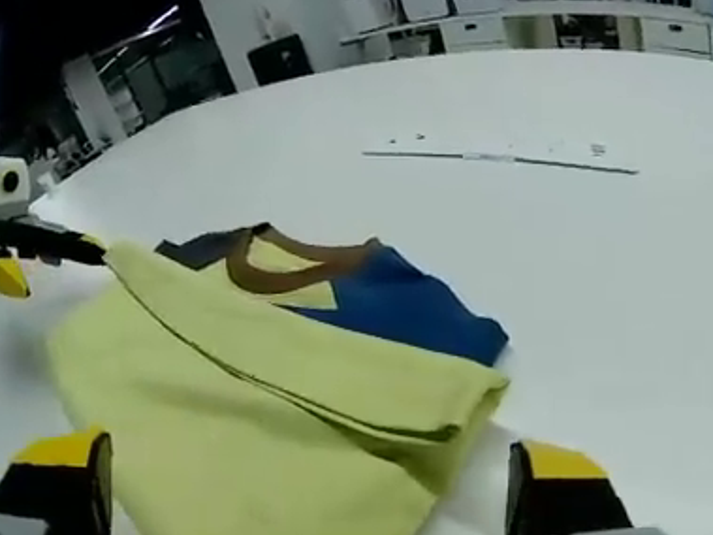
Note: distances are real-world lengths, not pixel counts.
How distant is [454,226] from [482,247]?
34 mm

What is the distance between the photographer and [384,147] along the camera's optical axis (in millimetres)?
435

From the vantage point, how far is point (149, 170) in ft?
2.401

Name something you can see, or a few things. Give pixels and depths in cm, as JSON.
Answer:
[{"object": "blue panel", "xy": [405, 308], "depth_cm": 21.0}]

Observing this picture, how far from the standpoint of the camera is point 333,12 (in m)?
2.474

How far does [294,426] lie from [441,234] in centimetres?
17.5

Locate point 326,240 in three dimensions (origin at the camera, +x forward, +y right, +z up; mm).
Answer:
(317, -24, 22)

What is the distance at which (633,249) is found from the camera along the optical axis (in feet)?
0.698

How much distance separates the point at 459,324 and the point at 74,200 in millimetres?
996

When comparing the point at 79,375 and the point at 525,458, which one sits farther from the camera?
the point at 79,375

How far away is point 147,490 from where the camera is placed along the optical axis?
0.497 feet

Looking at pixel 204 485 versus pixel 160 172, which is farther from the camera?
pixel 160 172

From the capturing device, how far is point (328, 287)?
24.5cm

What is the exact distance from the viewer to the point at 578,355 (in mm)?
174

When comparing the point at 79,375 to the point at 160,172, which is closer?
the point at 79,375

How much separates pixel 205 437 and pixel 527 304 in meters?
0.184

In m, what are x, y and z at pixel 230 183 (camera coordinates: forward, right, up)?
(0.495, -0.164, 0.110)

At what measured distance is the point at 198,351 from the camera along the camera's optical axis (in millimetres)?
219
